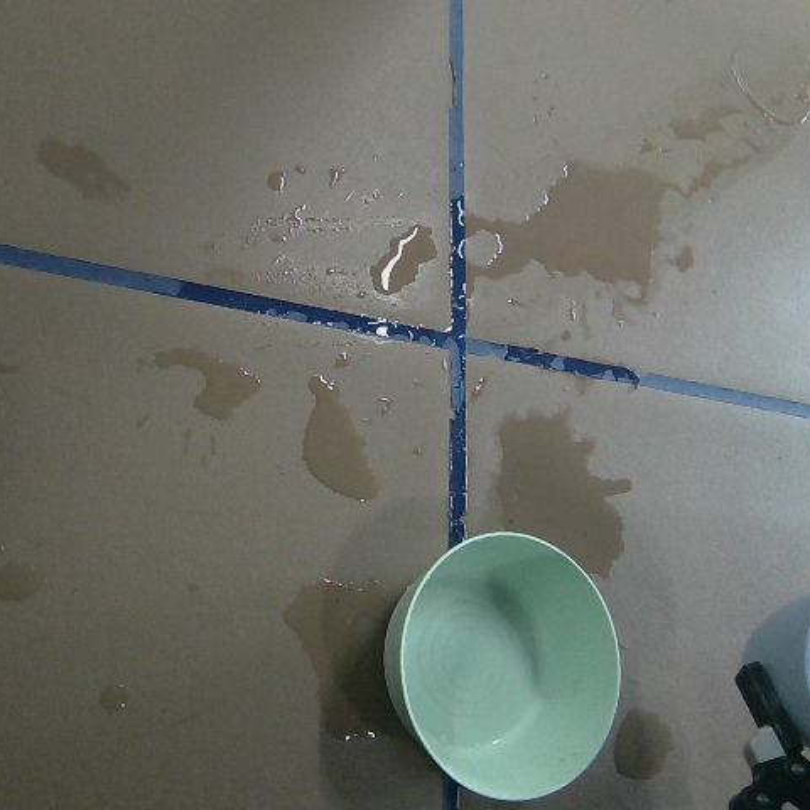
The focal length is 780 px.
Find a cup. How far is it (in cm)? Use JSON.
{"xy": [503, 670], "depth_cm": 40.8}
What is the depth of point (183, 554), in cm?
36.9
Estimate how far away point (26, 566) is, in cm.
34.4
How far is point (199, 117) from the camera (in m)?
0.432
